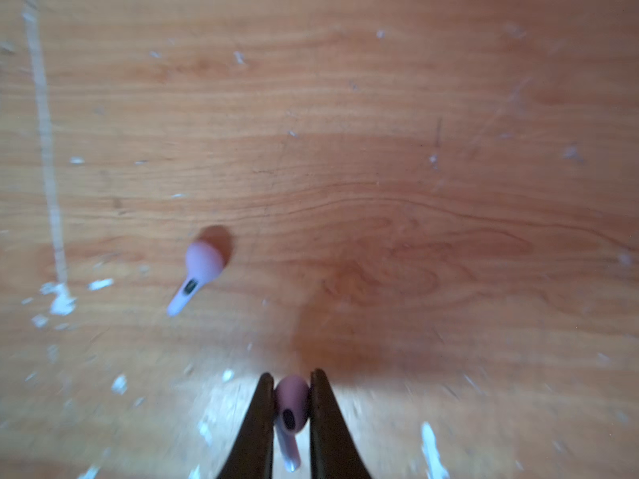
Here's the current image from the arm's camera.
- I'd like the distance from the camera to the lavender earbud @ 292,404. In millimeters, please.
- Its depth is about 86 millimeters.
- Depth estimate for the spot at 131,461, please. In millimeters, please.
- Close to 117 millimeters.
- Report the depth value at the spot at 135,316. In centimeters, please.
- Approximately 11.3 centimeters.
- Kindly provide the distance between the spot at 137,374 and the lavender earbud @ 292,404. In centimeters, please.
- About 7.9 centimeters apart.
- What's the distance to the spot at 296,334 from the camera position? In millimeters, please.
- Estimated at 115 millimeters.
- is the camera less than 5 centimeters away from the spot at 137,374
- no
